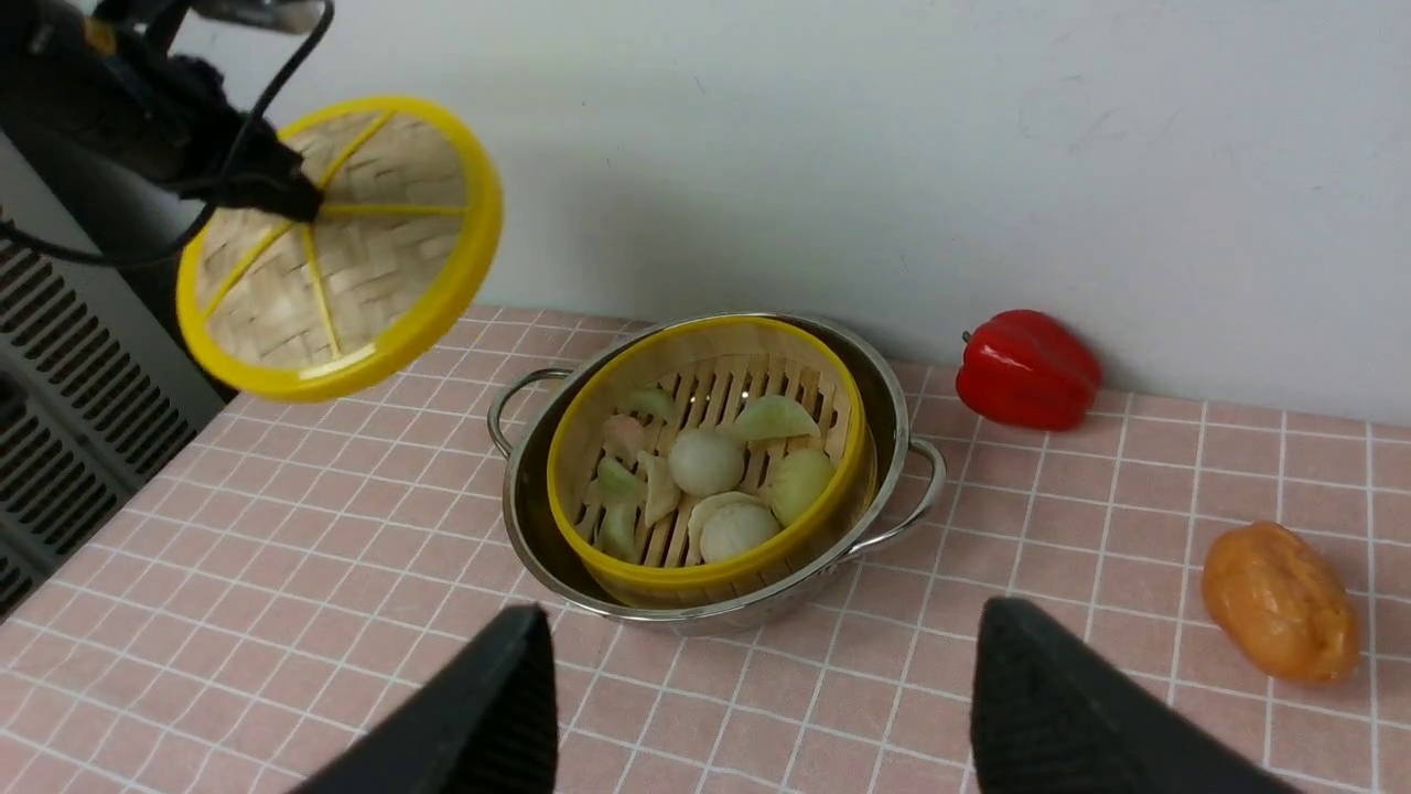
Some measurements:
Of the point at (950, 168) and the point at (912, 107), the point at (912, 107) is higher.
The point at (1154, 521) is 0.0 centimeters above the work surface.
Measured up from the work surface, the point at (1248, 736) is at 0.0 centimeters.
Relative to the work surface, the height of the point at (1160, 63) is 24.1 centimeters.
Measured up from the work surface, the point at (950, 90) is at 22.4 centimeters.
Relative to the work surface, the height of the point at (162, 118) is 37.7 centimeters.
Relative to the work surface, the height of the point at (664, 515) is 4.6 centimeters.
